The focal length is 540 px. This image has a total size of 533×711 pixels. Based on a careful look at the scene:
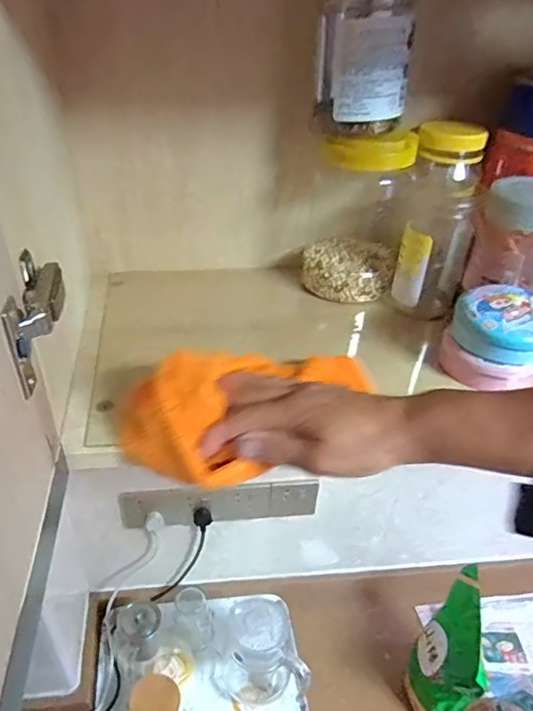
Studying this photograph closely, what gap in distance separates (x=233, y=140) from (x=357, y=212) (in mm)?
154

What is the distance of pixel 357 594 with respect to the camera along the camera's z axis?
1126 mm

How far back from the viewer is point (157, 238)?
2.067 feet

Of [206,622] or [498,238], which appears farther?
[206,622]

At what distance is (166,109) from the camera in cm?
57.3

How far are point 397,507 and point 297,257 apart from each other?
69.9 centimetres

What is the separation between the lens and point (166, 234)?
0.632m

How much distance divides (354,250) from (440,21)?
22.7 centimetres

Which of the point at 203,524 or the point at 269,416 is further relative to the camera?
the point at 203,524

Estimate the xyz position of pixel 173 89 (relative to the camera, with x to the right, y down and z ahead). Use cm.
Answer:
(-9.6, -26.3, 56.3)

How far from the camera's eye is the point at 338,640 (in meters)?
1.062

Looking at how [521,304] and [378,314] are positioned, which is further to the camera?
[378,314]

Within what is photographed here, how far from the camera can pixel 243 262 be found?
25.96 inches

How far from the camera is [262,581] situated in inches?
43.37

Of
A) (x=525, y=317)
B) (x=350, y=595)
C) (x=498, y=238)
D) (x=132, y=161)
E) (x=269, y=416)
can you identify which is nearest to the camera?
(x=269, y=416)

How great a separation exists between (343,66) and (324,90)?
49 mm

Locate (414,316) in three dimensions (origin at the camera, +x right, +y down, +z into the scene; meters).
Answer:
(0.158, -0.039, 0.610)

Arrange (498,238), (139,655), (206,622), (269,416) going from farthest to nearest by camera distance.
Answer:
(206,622) > (139,655) > (498,238) > (269,416)

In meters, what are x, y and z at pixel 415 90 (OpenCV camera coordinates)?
(0.156, -0.280, 0.628)

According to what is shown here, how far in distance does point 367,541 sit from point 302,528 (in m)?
0.142

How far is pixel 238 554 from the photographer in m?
1.102

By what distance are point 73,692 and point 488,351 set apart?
866 mm

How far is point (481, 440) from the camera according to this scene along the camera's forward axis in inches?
13.13
